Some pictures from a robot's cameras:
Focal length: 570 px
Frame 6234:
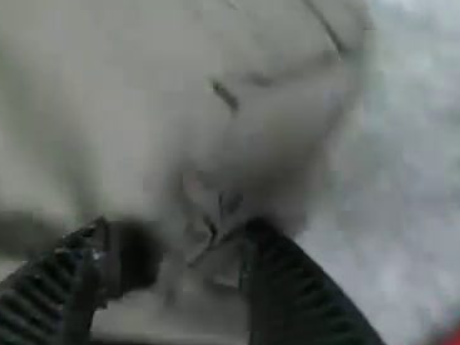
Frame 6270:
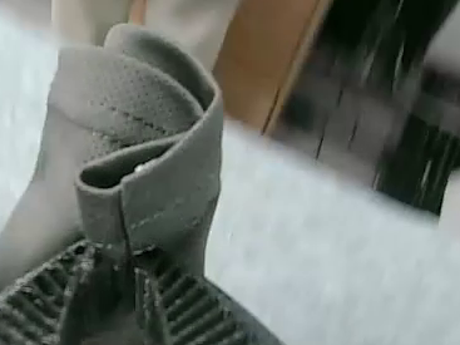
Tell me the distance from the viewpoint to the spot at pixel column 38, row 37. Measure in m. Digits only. 0.579
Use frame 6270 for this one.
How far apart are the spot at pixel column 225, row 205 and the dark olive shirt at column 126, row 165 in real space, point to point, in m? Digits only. 0.375
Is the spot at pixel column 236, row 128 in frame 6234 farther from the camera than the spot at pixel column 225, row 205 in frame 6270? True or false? False.
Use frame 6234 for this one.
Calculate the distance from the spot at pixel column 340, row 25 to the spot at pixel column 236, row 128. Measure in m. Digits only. 0.029
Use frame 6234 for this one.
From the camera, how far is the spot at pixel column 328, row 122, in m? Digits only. 0.126
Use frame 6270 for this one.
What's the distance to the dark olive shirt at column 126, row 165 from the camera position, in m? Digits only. 0.124
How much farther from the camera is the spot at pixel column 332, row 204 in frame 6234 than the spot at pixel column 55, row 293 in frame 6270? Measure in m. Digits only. 0.036
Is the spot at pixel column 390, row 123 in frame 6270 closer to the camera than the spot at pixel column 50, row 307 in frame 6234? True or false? False.
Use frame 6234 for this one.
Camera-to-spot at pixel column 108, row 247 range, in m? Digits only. 0.123
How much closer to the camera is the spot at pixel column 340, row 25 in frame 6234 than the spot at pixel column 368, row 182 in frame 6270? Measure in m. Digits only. 1.268
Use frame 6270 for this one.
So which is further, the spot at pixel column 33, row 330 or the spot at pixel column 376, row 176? spot at pixel column 376, row 176
